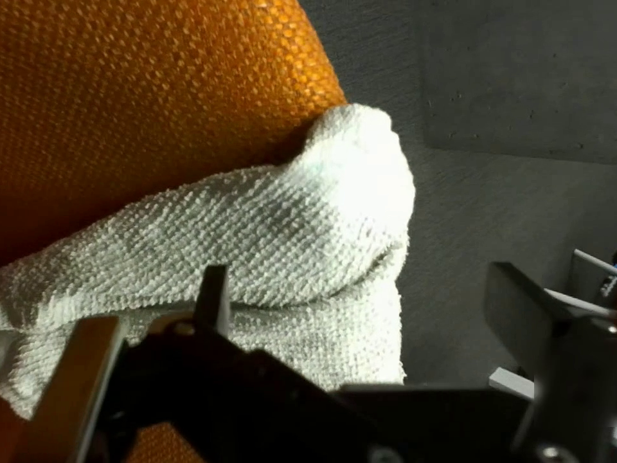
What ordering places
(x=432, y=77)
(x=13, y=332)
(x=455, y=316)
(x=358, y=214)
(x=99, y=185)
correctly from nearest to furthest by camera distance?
(x=358, y=214) < (x=99, y=185) < (x=13, y=332) < (x=432, y=77) < (x=455, y=316)

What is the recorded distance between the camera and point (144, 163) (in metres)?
0.23

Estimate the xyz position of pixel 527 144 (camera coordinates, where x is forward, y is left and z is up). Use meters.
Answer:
(1.446, -0.644, 0.258)

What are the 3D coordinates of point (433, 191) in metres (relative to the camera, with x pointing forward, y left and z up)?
(1.826, -0.470, 0.150)

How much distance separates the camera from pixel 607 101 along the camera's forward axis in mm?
1235

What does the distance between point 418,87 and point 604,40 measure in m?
0.56

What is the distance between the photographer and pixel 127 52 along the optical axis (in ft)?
0.63

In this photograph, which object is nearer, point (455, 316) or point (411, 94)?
point (411, 94)

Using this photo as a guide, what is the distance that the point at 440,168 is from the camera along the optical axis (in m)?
1.82

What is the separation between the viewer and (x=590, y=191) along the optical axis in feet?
9.48

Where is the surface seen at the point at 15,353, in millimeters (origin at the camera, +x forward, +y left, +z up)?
(298, 194, -81)

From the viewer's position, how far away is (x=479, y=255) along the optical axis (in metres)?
2.16

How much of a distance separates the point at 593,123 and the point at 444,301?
974 millimetres

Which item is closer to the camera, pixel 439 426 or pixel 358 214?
pixel 439 426

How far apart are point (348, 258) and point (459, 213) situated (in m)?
1.86

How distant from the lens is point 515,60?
135.1 cm

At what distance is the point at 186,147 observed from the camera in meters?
0.22

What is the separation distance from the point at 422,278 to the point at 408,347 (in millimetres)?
290

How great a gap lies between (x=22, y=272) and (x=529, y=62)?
139.4 cm

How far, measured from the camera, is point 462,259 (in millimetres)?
2072

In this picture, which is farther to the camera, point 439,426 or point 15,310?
point 15,310

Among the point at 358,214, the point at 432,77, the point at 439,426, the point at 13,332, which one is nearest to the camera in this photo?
the point at 439,426

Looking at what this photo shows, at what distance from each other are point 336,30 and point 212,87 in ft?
4.15
